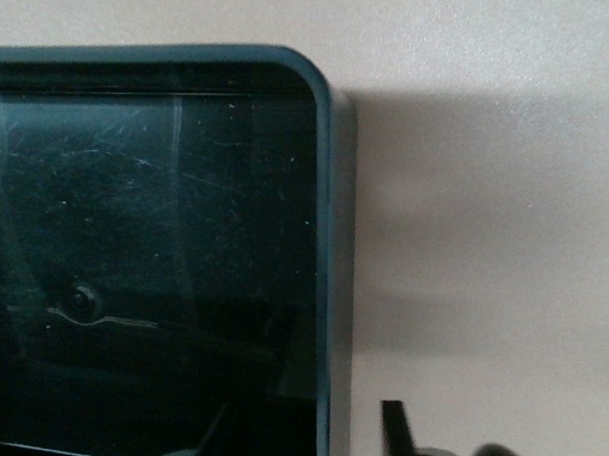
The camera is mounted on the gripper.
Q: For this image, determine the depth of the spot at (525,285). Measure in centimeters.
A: 20.2
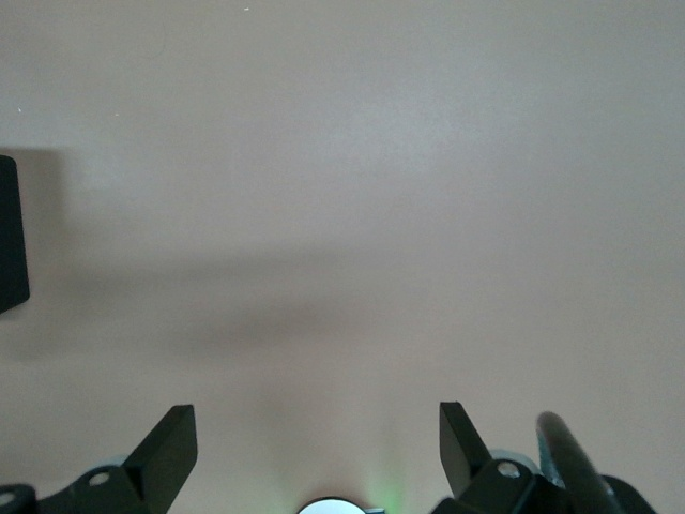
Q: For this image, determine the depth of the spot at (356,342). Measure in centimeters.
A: 65.9
